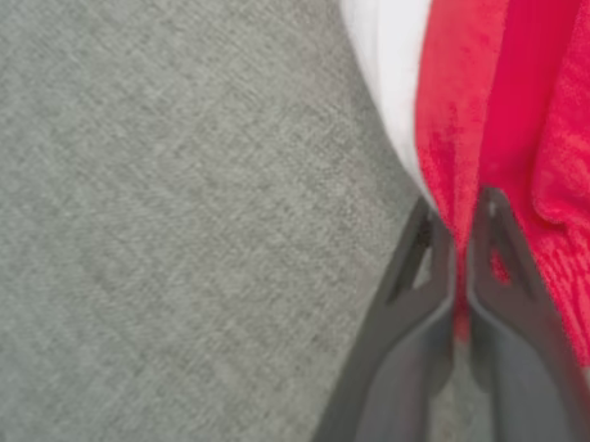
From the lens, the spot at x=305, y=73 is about 13.0 centimeters away.
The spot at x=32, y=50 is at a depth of 15.0 centimeters.
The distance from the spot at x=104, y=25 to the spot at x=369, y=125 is 6.4 centimeters.
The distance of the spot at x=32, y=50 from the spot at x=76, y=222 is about 4.2 centimeters.
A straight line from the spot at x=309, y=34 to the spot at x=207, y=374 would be 6.9 centimeters long.
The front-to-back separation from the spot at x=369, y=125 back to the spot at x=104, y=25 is 2.2 centimeters.
